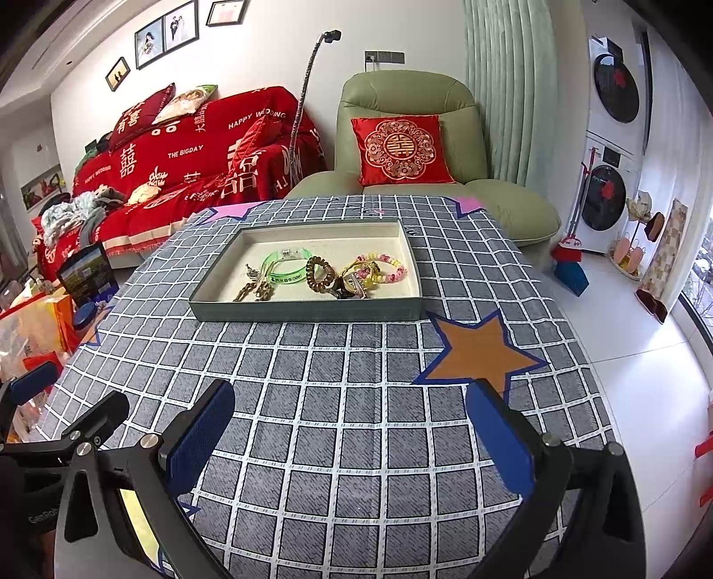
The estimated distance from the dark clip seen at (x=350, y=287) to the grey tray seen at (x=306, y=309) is 0.072 m.
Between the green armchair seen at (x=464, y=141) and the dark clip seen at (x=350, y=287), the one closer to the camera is the dark clip.
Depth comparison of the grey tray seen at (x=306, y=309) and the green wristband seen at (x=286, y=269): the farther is the green wristband.
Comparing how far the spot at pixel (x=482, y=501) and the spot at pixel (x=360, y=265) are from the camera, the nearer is the spot at pixel (x=482, y=501).
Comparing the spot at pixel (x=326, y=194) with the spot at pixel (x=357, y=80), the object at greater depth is the spot at pixel (x=357, y=80).
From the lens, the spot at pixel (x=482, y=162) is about 1.135 m away.
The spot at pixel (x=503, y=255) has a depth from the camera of 0.416 m.
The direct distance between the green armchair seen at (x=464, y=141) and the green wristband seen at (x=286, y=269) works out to 1.208 m.
